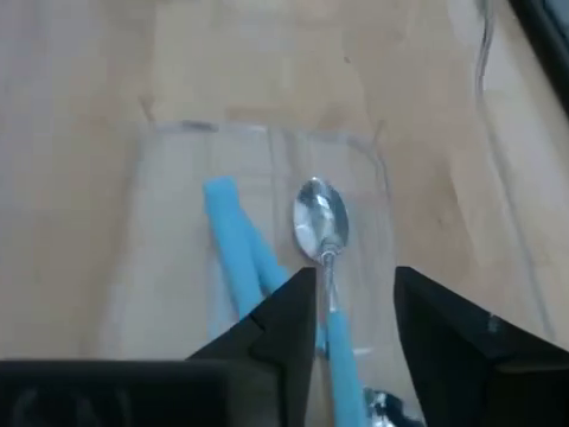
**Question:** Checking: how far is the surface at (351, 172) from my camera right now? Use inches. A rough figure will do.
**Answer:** Around 9 in.

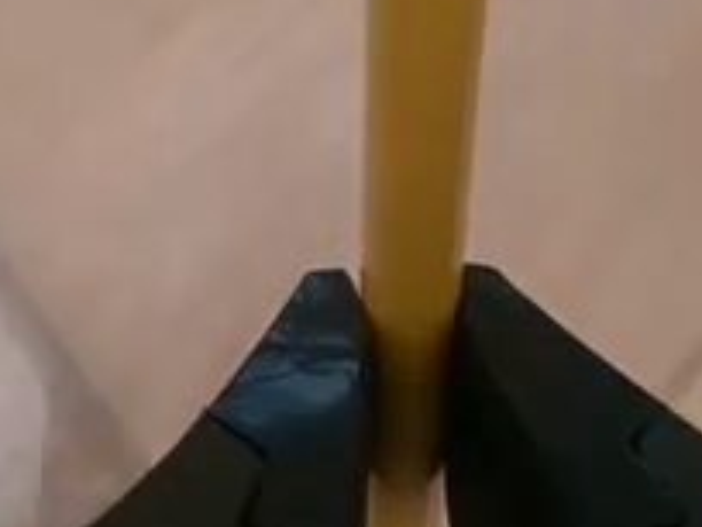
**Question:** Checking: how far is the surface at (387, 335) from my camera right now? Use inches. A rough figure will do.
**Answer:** Around 4 in.

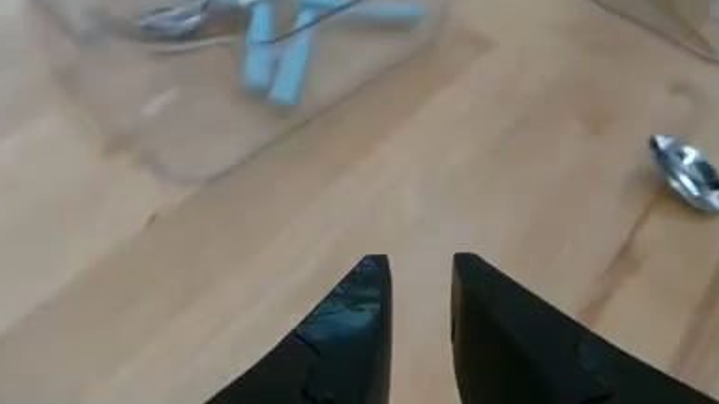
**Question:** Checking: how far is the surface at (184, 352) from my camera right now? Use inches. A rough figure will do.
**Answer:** Around 11 in.

